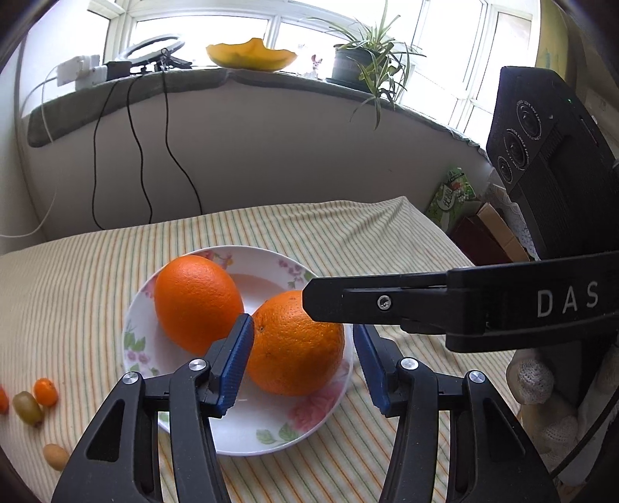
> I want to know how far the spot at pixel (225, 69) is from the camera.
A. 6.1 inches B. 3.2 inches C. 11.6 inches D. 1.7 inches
C.
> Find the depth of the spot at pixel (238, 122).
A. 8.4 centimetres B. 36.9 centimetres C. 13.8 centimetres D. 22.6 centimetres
B.
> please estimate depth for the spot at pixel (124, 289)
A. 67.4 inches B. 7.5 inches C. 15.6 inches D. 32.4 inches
B.
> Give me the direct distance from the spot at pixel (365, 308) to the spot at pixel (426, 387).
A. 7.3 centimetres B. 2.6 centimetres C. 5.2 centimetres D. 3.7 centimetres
D.
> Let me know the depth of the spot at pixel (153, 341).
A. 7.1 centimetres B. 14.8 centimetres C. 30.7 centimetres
B.
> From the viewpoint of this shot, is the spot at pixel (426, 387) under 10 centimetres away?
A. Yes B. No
A.
